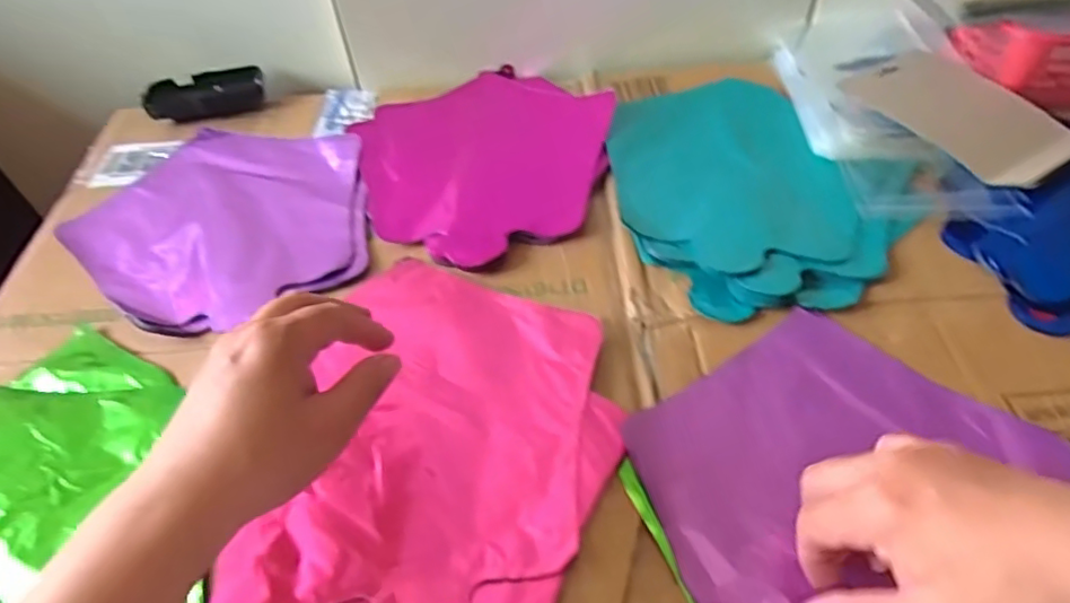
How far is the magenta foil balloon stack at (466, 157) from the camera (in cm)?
54.4
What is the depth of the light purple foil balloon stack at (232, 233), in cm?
52.3
